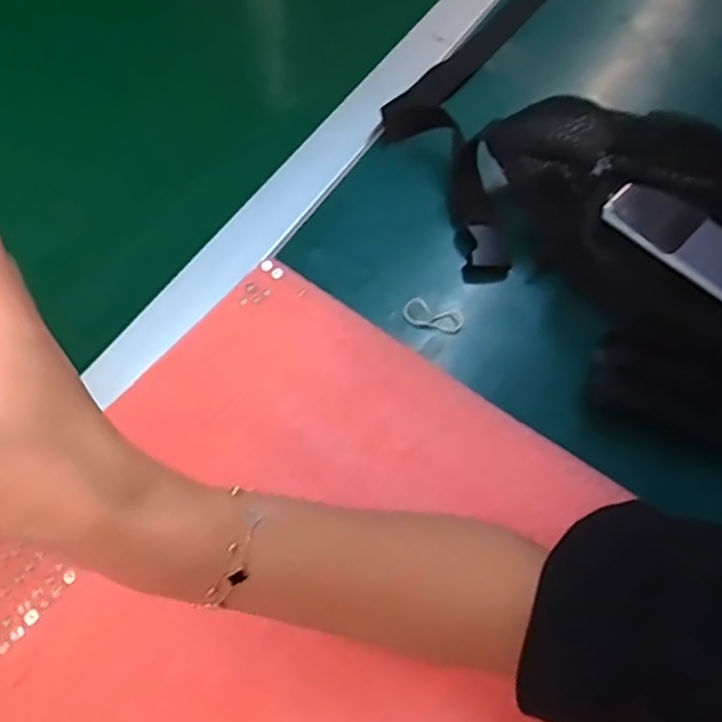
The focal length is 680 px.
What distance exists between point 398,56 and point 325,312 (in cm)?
26.2

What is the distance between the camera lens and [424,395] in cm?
39.6

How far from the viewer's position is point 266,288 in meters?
0.43

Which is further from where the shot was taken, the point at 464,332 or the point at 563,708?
the point at 464,332

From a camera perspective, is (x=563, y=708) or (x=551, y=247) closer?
(x=563, y=708)

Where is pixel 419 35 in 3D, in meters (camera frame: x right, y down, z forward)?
(0.050, -0.277, 0.583)

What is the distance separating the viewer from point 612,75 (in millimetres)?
645

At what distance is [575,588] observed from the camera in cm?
30.6

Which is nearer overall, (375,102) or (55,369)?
(55,369)

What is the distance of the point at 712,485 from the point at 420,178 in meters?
0.28

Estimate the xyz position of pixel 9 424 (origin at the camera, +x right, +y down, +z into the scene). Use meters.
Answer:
(-0.104, 0.019, 0.202)

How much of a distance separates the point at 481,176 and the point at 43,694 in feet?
1.34

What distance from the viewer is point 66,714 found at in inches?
12.39

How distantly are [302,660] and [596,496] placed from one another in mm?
177

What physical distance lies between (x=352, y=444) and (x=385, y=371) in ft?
0.16

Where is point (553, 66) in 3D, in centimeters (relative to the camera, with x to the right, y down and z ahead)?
(22.6, -34.6, 80.3)

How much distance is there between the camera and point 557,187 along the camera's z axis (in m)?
0.44

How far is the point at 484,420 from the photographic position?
1.291 feet

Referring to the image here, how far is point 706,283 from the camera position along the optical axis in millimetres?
398

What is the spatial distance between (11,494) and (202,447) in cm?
19.1

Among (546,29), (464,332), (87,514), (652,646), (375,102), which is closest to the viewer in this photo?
(87,514)

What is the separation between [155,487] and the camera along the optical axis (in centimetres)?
22.3

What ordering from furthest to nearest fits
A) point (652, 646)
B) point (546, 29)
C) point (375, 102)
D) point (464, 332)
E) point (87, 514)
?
point (546, 29) → point (375, 102) → point (464, 332) → point (652, 646) → point (87, 514)
